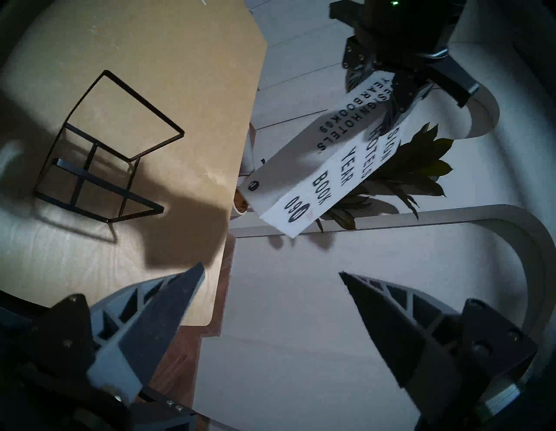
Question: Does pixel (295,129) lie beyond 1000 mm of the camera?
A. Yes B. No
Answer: A. Yes

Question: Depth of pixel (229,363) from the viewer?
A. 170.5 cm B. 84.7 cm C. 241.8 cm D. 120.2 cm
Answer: D. 120.2 cm

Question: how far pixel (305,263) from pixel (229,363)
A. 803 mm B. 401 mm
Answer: A. 803 mm

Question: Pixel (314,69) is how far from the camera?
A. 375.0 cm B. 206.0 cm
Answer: B. 206.0 cm

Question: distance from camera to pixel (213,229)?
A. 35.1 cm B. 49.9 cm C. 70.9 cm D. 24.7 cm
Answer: B. 49.9 cm

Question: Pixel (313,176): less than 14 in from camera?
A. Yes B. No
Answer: A. Yes

